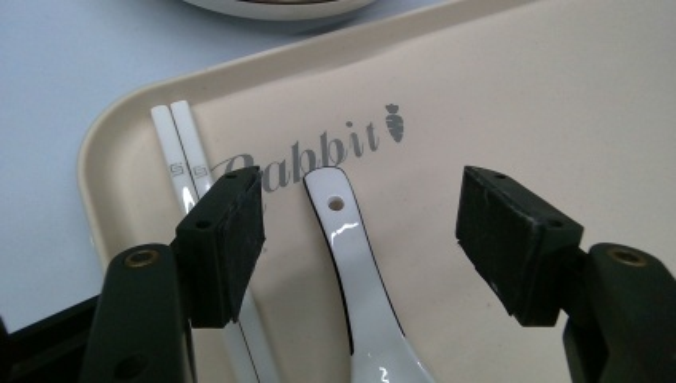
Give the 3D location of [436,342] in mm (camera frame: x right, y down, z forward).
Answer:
(37, 56, 129)

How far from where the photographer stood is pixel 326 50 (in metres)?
0.161

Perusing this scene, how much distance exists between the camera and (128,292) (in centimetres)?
6.1

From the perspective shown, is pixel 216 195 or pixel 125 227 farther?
pixel 125 227

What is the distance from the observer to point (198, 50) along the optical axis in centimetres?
16.3

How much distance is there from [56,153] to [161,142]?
42mm

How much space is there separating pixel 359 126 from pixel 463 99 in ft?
0.187

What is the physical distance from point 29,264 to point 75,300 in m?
0.021

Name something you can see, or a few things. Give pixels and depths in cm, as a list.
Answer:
- white spoon [356,264]: 13.4 cm

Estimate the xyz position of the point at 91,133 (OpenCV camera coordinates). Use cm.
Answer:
(-9.0, -2.1, 12.6)

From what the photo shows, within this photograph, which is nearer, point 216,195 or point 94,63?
point 216,195

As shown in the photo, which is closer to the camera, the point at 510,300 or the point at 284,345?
the point at 510,300

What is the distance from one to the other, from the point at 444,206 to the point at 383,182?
2.8 centimetres

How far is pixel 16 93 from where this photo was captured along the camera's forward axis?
0.142 m

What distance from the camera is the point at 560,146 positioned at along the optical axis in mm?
171

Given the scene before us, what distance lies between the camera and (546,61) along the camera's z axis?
0.624 feet

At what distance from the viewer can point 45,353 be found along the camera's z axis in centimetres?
6.1

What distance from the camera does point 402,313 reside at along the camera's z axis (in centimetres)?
13.1
